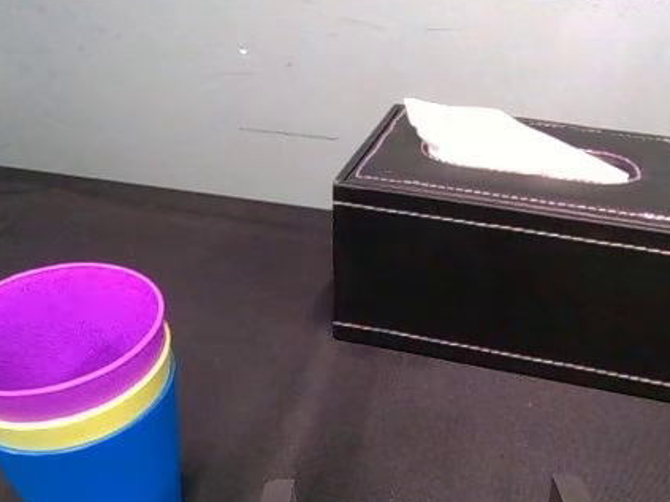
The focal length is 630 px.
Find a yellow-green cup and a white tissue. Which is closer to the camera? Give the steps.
Yellow-green cup: pixel (70, 422), depth ≈ 17.1 cm
White tissue: pixel (506, 140), depth ≈ 31.8 cm
Comparison: 17.1 < 31.8
Closer to the camera: yellow-green cup
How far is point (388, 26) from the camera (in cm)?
63.2
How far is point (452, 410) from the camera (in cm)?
30.9
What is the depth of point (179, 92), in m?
0.729
